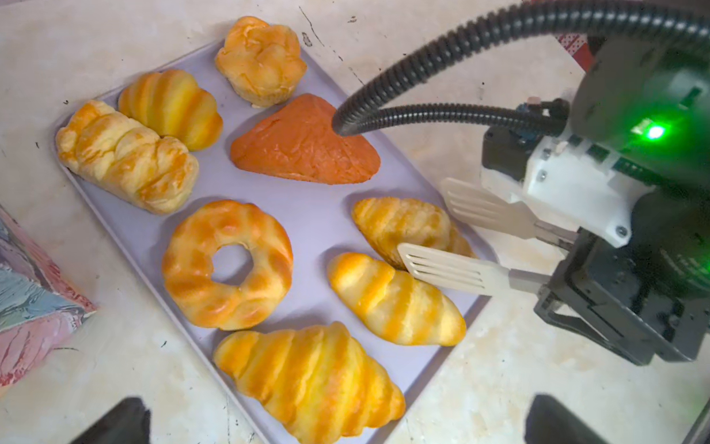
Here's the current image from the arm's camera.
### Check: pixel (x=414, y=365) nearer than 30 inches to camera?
Yes.

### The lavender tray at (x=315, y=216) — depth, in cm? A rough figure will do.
Roughly 38 centimeters.

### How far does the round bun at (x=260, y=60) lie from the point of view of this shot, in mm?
Roughly 369 millimeters.

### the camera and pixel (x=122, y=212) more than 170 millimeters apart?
Yes.

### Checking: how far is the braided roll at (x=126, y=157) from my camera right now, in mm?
Roughly 302 millimeters.

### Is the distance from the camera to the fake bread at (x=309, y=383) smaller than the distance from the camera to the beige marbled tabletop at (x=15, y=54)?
Yes.

